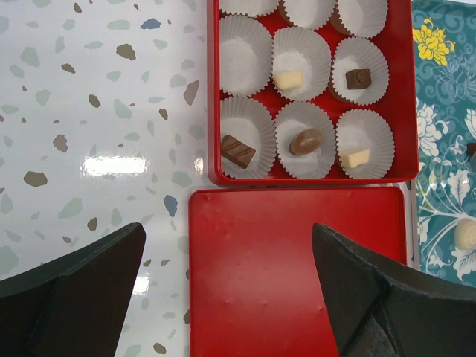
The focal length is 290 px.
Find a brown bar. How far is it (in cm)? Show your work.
Pixel: (239, 152)
Edge pixels: (230, 160), (241, 142)
Size in the image = sqrt((241 - 230)^2 + (160 - 142)^2) = 21 px
Physical size: about 2.1 cm
Depth = focal length * physical size / size in the image = 290 * 2.1 / 21 = 29.0 cm
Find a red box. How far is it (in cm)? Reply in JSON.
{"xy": [397, 105], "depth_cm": 30.6}
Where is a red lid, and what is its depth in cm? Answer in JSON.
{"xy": [256, 303], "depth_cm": 30.2}
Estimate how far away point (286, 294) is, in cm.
30.9
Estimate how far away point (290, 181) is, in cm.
26.2
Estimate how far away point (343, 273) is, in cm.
10.4
